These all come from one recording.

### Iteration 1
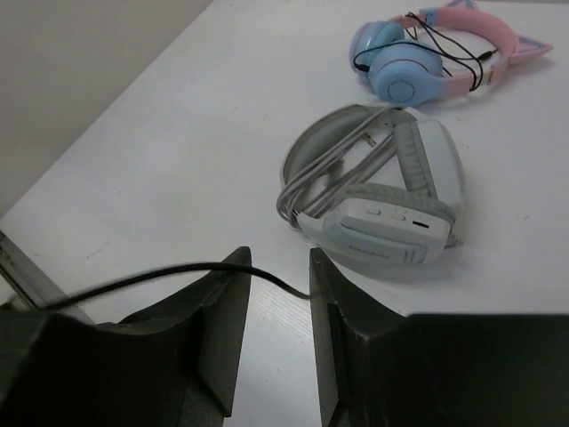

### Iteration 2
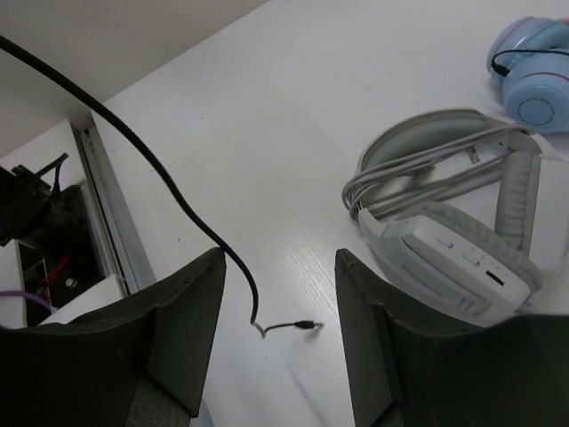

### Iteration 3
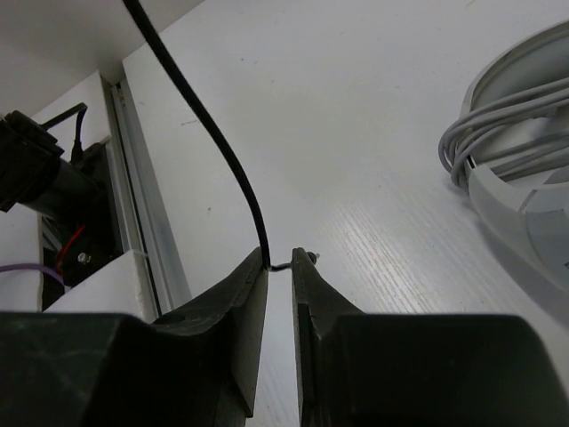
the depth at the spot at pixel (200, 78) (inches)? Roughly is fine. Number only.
18
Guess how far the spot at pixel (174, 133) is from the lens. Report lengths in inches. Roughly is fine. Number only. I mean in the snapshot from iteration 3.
17
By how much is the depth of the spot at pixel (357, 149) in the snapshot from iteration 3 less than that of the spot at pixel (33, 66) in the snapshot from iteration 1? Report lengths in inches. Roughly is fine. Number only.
10
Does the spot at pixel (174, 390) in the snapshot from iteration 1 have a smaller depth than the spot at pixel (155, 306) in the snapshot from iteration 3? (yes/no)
Yes
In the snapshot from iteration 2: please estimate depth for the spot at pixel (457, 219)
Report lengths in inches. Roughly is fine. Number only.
10
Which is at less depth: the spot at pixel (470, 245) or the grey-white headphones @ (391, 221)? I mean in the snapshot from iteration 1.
grey-white headphones @ (391, 221)
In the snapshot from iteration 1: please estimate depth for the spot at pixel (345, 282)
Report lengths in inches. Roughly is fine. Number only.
4
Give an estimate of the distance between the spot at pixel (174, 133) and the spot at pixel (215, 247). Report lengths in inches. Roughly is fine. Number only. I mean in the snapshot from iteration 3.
7
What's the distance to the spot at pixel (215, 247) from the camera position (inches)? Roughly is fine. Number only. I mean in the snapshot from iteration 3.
13
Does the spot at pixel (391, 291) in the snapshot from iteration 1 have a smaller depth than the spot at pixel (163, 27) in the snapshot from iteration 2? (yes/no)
Yes
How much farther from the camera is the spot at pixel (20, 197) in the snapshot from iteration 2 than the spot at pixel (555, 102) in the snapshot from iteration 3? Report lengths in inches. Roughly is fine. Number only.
7
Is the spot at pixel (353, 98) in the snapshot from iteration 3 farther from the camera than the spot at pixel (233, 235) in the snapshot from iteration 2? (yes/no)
No
